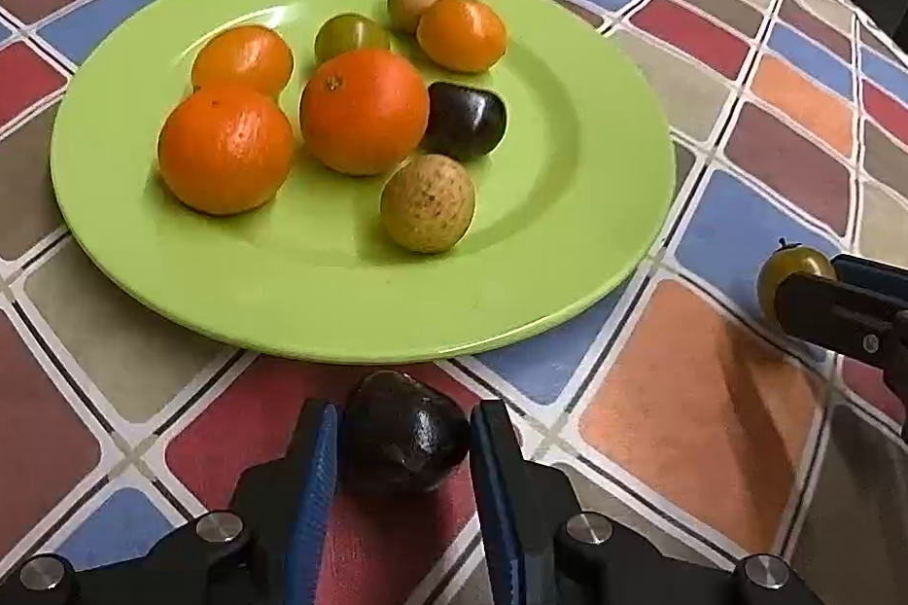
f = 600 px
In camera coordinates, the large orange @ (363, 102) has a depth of 16.9 cm.
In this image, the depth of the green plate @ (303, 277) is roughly 15.6 cm.
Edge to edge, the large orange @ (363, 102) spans 3.9 cm.
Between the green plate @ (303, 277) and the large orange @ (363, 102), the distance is 5.4 cm.
